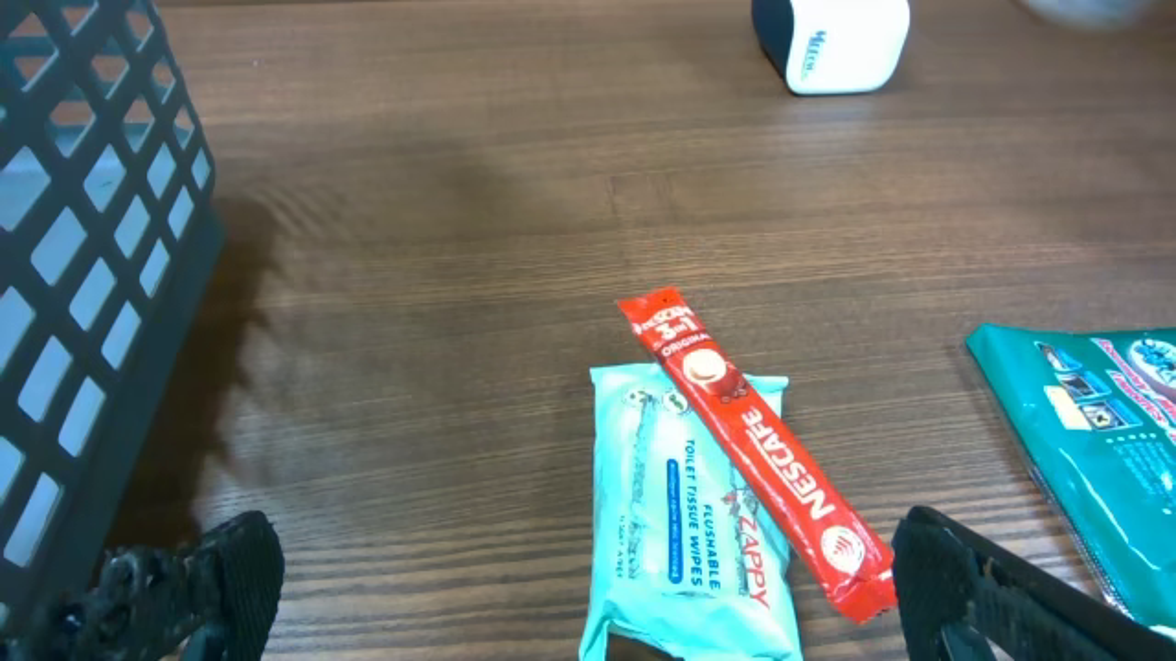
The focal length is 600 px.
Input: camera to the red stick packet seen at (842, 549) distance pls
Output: 19.9 centimetres
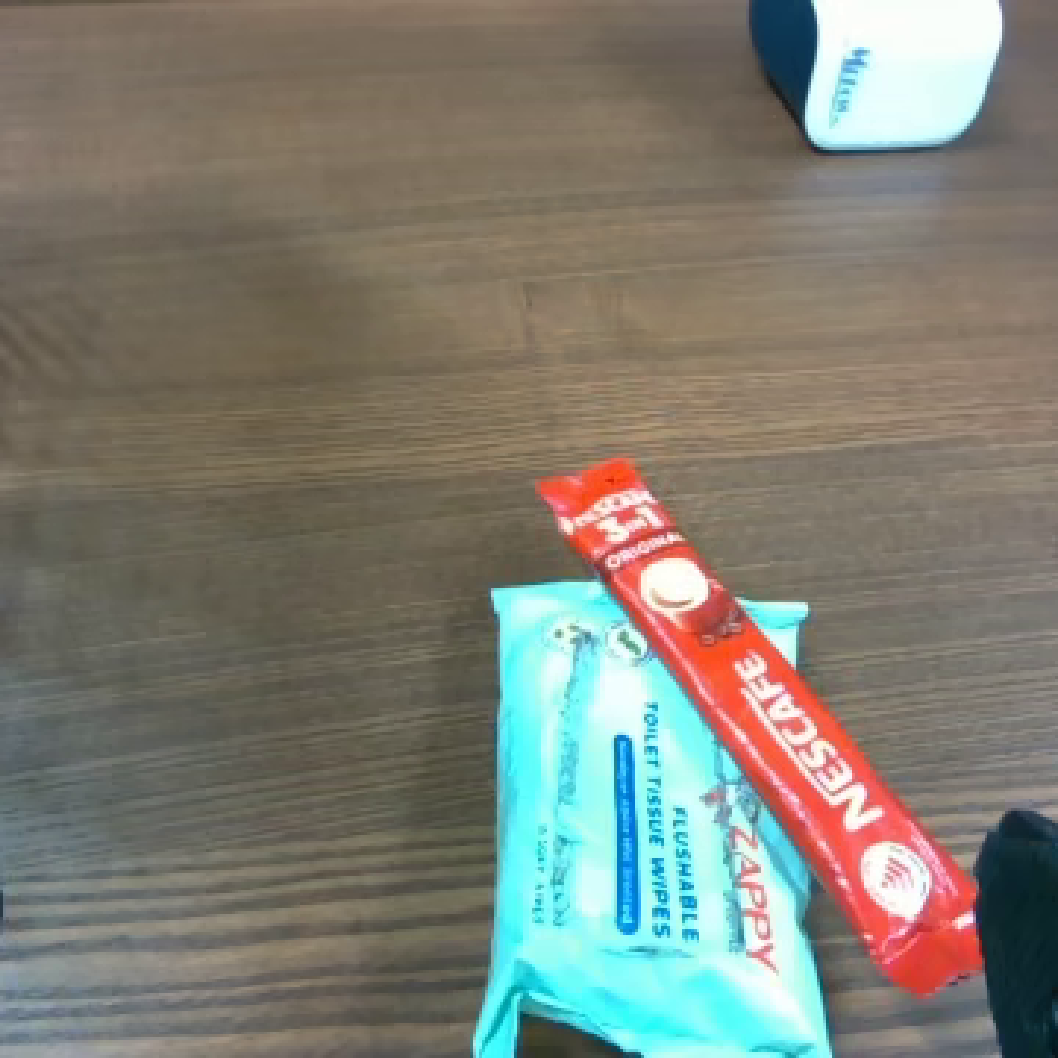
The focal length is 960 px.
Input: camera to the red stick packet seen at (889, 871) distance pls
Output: 20.0 centimetres
